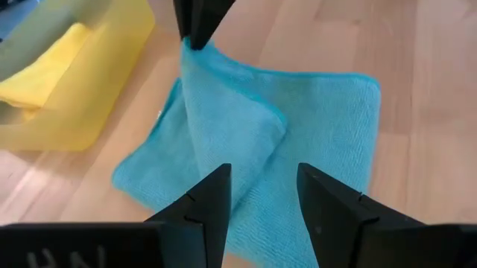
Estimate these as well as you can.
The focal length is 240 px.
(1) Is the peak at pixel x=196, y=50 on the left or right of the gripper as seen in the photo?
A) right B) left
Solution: B) left
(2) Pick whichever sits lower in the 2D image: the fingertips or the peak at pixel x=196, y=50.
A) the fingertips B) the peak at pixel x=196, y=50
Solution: A) the fingertips
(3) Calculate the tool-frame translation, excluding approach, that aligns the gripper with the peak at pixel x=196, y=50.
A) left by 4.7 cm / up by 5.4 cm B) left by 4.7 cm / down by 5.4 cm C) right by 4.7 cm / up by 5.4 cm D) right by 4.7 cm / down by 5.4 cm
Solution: A) left by 4.7 cm / up by 5.4 cm
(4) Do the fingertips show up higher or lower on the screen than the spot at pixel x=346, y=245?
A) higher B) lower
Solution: A) higher
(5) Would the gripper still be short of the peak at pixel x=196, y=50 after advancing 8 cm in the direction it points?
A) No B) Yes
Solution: B) Yes
